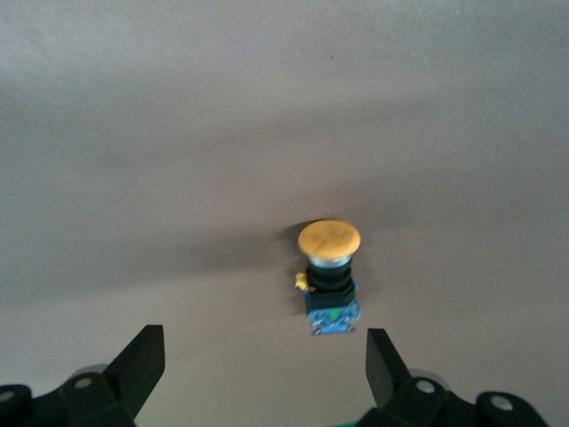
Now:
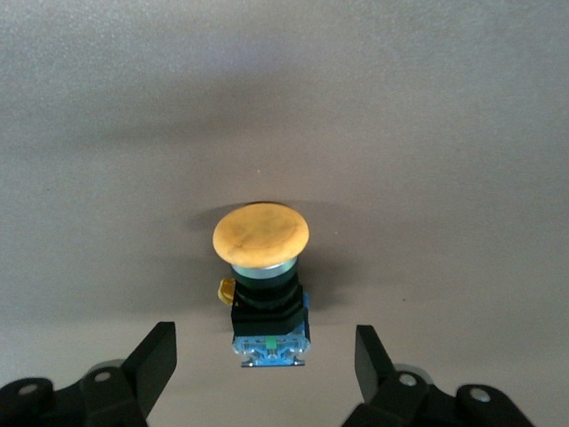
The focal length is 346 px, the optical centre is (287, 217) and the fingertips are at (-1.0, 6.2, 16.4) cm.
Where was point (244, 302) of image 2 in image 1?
[317, 286]
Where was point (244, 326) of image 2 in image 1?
[316, 303]
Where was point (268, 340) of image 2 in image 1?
[331, 312]
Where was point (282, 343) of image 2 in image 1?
[340, 314]
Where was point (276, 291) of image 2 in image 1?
[339, 276]
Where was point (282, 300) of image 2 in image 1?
[342, 282]
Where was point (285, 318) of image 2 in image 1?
[343, 296]
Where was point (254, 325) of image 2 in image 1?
[322, 301]
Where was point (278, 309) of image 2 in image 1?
[339, 289]
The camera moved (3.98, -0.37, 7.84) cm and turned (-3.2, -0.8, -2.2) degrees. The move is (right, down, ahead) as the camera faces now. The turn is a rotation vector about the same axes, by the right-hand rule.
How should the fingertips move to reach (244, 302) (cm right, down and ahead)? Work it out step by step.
Same point in image 1: (317, 286)
Lens distortion: small
With the camera's turn undone = (317, 286) rotated by (3.2, 0.8, 2.2) degrees = (319, 267)
Parallax in x = 319 − 244 = 75 px
Pixels from centre = 319 − 287 = 32 px
Depth = (focal length × move right − pixels from centre × move ahead) / parallax = (346 × 3.98 − 32 × 7.84) / 75 = (1377.08 − 250.88) / 75 = 1126.2 / 75 = 15.0 cm
Right of the camera = (x − centre x) × depth / focal length = (244 − 287) × 15.0 / 346 = -1.9 cm
Down from the camera = (y − centre y) × depth / focal length = (302 − 217) × 15.0 / 346 = 3.7 cm
From the fingertips = (right, down, depth) − fingertips = (-1.9, 3.7, 15.0) − (-1.0, 6.2, 16.4) = (-0.9, -2.5, -1.4) cm
Between the fingers? no
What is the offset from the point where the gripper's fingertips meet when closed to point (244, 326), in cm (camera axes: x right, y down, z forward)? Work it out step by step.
Same point in image 1: (316, 303)
Lens distortion: small
With the camera's turn undone = (316, 303) rotated by (3.2, 0.8, 2.2) degrees = (318, 284)
Parallax in x = 318 − 244 = 74 px
Pixels from centre = 318 − 287 = 31 px
Depth = (focal length × move right − pixels from centre × move ahead) / parallax = (346 × 3.98 − 31 × 7.84) / 74 = (1377.08 − 243.04) / 74 = 1134.04 / 74 = 15.3 cm
Right of the camera = (x − centre x) × depth / focal length = (244 − 287) × 15.3 / 346 = -1.9 cm
Down from the camera = (y − centre y) × depth / focal length = (326 − 217) × 15.3 / 346 = 4.8 cm
From the fingertips = (right, down, depth) − fingertips = (-1.9, 4.8, 15.3) − (-1.0, 6.2, 16.4) = (-0.9, -1.4, -1.1) cm
Between the fingers? maybe
